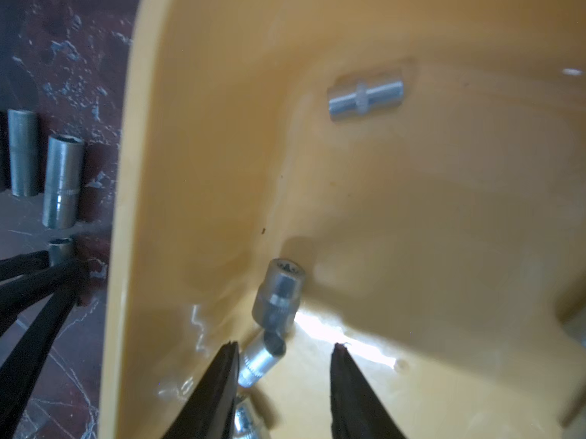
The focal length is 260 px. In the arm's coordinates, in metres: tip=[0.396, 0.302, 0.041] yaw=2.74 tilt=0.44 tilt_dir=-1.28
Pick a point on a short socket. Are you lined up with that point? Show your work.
Short socket: pixel (280, 289)
Spot straight below the gripper: (297, 325)
Error right in the picture ≈ -0.003 m
Error up in the picture ≈ 0.020 m
Picture right, in the arm's axes = (cos(yaw), sin(yaw)) = (cos(2.74), sin(2.74)) = (-0.920, 0.391)
Picture up, in the arm's axes = (-sin(yaw), cos(yaw)) = (-0.391, -0.920)
Move = error right × picture right + error up × picture up = -0.003 × (-0.920, 0.391) + 0.020 × (-0.391, -0.920) = (-0.005, -0.020) m
Goal = tip + move = (0.396, 0.302) + (-0.005, -0.020) = (0.391, 0.282) m
Distance to move = √((-0.005)² + (-0.020)²) = 0.021 m
Lined up (within 0.02 m)? 0.021 ≥ 0.02, so no
